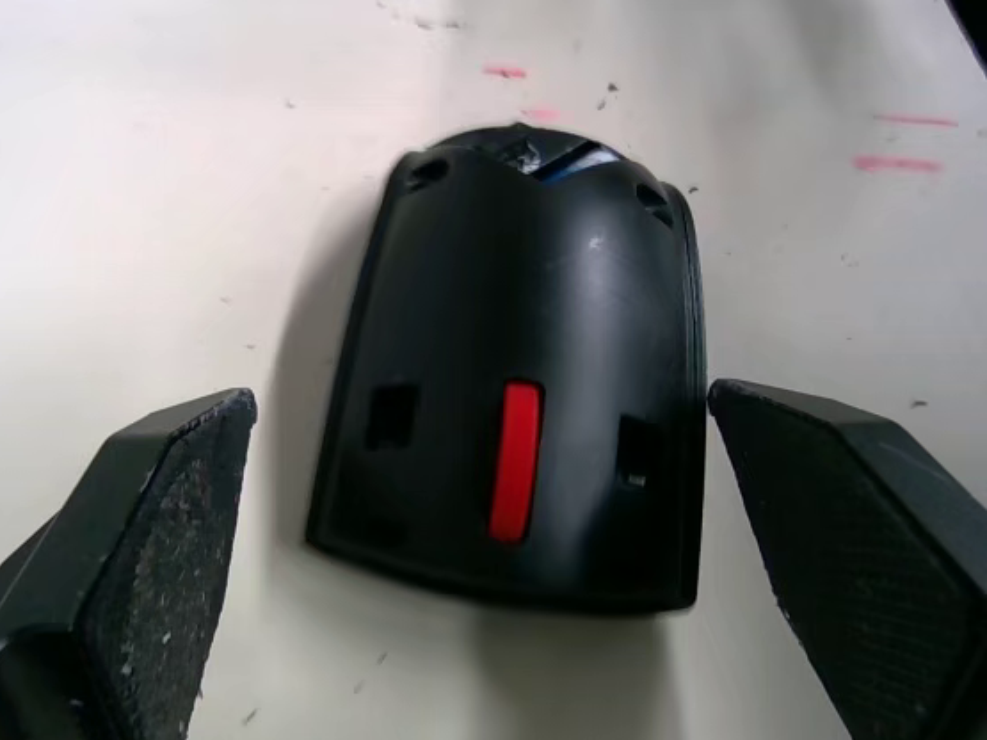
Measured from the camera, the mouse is 9.8 centimetres away.
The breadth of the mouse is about 6.0 centimetres.
